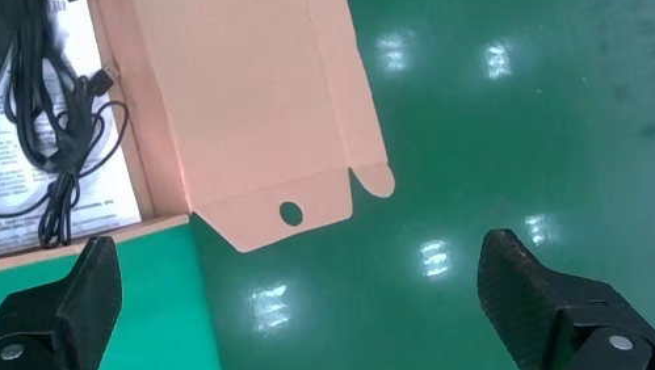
### What is the depth value of the point at <87, 59>?
A: 46.1 centimeters
B: 145.7 centimeters
C: 25.9 centimeters
D: 81.9 centimeters
A: 46.1 centimeters

### Find the depth of the point at <284, 306>.
A: 52.6 centimeters
B: 89.1 centimeters
A: 52.6 centimeters

### what is distance of the point at <600, 160> to the camera
A: 94.1 centimeters
B: 53.9 centimeters
C: 164.1 centimeters
D: 286.3 centimeters
A: 94.1 centimeters

### Could you tell me how far apart the point at <320, 147> and the point at <600, 349> really are?
A: 80.0 centimeters
B: 25.7 centimeters
C: 45.3 centimeters
D: 141.2 centimeters
C: 45.3 centimeters

### distance from camera to the point at <320, 147>?
A: 54.7 centimeters
B: 89.7 centimeters
C: 147.0 centimeters
D: 241.0 centimeters
A: 54.7 centimeters

### Estimate depth: the point at <600, 349>.
A: 45.4 centimeters
B: 16.8 centimeters
C: 27.6 centimeters
D: 10.2 centimeters
D: 10.2 centimeters

### Is the point at <61, 231> less than 100 centimeters away from where the picture was taken?
A: Yes
B: No
A: Yes

### Report the depth value at the point at <299, 361>.
A: 52.8 centimeters
B: 28.6 centimeters
A: 52.8 centimeters

